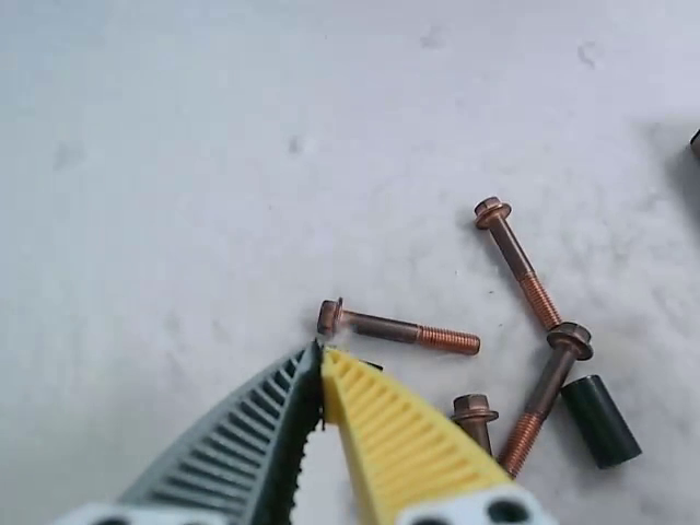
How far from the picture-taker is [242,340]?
0.231 metres

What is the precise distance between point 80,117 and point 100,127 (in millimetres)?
20

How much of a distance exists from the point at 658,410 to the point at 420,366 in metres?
0.101

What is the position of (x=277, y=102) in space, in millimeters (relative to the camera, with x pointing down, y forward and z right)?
(-110, 333, -50)

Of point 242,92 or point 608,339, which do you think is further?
point 242,92

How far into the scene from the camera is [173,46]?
375mm

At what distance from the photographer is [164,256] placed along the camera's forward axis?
26.1cm

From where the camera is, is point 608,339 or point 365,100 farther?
point 365,100

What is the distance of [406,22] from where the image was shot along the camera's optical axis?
0.382 meters

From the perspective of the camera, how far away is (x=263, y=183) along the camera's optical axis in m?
0.287

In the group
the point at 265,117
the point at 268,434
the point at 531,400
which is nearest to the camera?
the point at 268,434

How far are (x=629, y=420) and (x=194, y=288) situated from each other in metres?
0.207

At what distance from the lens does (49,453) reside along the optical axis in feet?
0.679

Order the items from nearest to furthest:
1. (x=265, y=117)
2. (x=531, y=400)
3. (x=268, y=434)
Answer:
(x=268, y=434)
(x=531, y=400)
(x=265, y=117)

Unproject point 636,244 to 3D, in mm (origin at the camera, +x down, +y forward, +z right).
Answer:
(-11, 255, 146)

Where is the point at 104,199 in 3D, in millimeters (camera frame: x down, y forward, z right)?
(-39, 289, -144)

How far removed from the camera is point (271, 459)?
0.092m

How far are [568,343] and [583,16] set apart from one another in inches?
11.04

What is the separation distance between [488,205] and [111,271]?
199 millimetres

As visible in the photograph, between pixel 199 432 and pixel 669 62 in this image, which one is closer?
pixel 199 432

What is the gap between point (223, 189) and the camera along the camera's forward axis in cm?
28.7

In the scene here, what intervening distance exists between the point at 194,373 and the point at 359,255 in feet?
0.319

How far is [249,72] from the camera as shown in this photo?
35.4 centimetres
